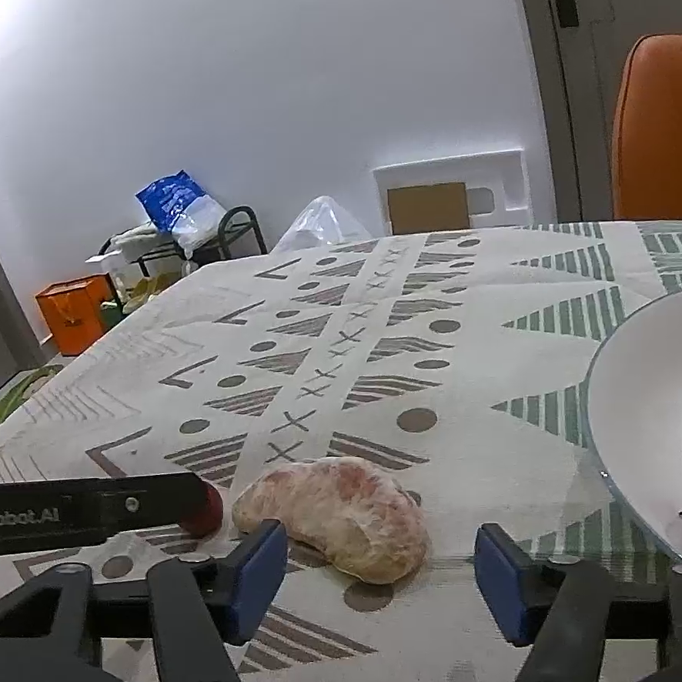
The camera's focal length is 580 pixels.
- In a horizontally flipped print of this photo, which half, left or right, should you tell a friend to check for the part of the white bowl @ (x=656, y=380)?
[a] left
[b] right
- [a] left
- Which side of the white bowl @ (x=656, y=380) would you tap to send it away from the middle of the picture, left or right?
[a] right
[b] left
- [b] left
